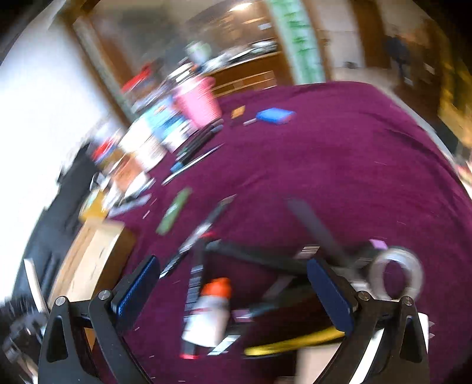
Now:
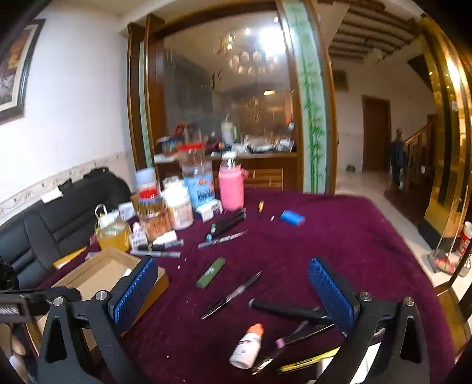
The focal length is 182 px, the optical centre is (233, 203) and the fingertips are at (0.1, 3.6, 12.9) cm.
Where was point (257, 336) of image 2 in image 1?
[220, 300]
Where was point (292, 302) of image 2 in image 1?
[270, 237]
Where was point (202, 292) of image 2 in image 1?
[164, 239]
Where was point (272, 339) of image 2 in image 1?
[244, 301]
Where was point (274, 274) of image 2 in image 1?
[250, 194]
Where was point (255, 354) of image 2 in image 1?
[218, 327]
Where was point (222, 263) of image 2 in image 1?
[186, 195]
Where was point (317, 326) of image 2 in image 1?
[301, 288]
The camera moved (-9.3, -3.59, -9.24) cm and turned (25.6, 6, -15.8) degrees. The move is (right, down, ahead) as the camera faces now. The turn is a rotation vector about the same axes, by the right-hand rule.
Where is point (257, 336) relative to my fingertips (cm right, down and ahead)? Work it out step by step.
In image 1: (220, 300)
Lens distortion: too large to triangulate
Depth ≈ 18.1 cm
Right of the camera ≈ 3.0 cm
Down from the camera ≈ 16.7 cm
Offset = (right, down, depth) - fingertips = (3.0, 16.7, 18.1) - (0.1, 3.6, 12.9) = (2.9, 13.1, 5.2) cm
Would closing now pinch that exact spot? no
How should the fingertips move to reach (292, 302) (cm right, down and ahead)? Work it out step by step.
In image 1: (270, 237)
Lens distortion: too large to triangulate
Depth ≈ 24.8 cm
Right of the camera ≈ 9.5 cm
Down from the camera ≈ 15.9 cm
Offset = (right, down, depth) - fingertips = (9.5, 15.9, 24.8) - (0.1, 3.6, 12.9) = (9.4, 12.3, 11.9) cm
Would closing now pinch that exact spot? no
